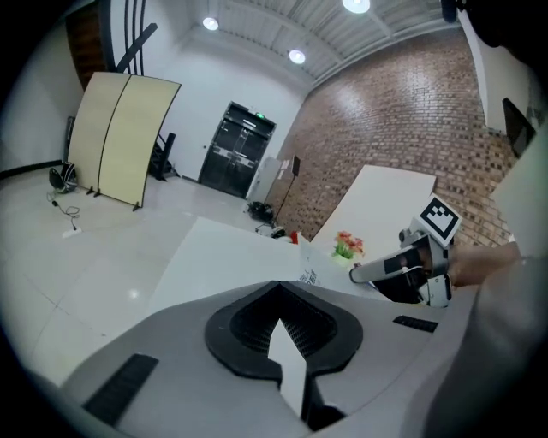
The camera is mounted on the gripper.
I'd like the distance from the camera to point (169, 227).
1.46 meters
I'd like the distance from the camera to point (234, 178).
4.78 meters
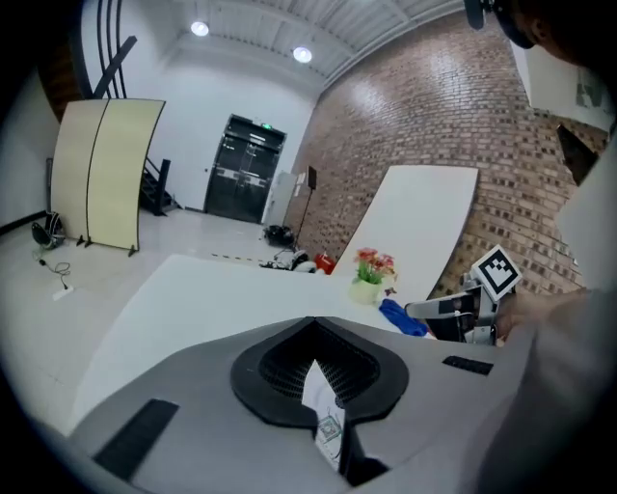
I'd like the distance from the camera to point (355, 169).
1.95 meters
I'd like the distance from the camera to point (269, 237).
3.25 meters
